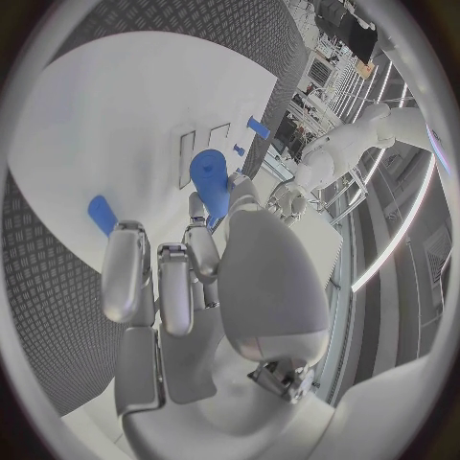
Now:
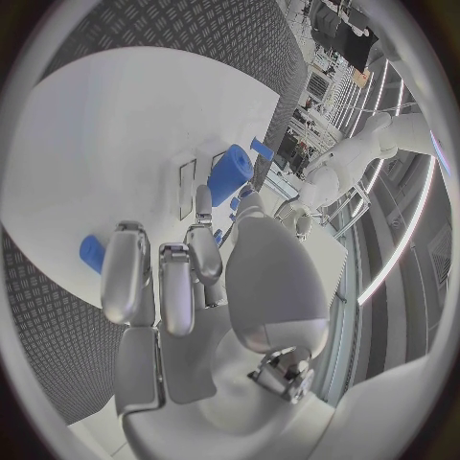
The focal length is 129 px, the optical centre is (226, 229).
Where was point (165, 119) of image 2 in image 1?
[168, 93]
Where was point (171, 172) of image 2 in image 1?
[171, 142]
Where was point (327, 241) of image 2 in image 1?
[323, 227]
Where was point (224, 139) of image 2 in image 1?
[222, 116]
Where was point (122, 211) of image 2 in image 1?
[126, 175]
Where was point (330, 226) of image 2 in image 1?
[326, 213]
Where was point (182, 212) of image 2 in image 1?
[181, 181]
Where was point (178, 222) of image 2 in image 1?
[177, 192]
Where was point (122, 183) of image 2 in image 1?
[128, 149]
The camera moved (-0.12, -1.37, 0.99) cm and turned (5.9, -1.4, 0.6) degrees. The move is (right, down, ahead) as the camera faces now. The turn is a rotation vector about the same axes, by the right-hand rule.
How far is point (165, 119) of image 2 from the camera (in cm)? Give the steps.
In image 1: (168, 93)
Lens distortion: too large to triangulate
Depth: about 6.9 cm
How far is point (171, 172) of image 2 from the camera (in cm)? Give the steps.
In image 1: (171, 142)
Lens distortion: too large to triangulate
Depth: about 9.8 cm
